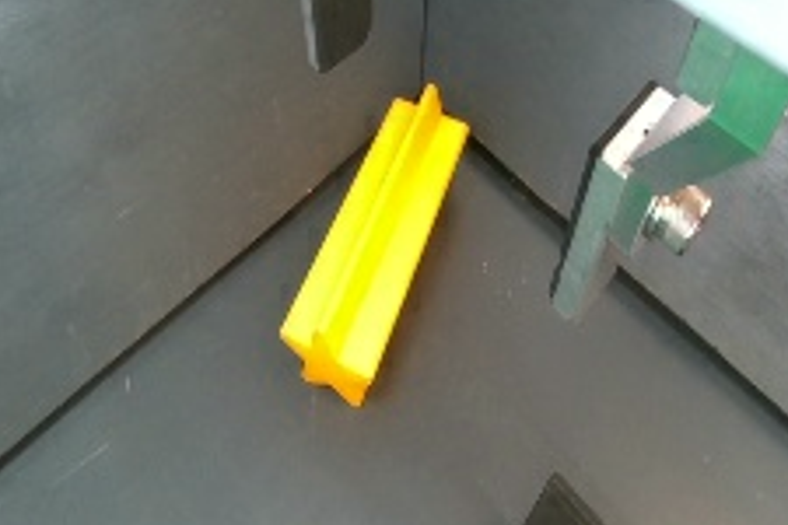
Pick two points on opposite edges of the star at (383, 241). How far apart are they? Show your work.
Real size: about 5.4 cm
Opposite edges: (335, 222), (423, 257)
Size in the image = sqrt((423 - 335)^2 + (257 - 222)^2) = 95 px
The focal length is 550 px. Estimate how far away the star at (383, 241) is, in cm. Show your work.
Distance = focal length * real size / size in the image = 550 * 5.4 / 95 = 31.3 cm
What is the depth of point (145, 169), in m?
0.312
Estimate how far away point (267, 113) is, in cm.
34.8
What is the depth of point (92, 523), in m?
0.275
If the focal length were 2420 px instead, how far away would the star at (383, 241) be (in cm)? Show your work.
Distance = focal length * real size / size in the image = 2420 * 5.4 / 95 = 137.6 cm
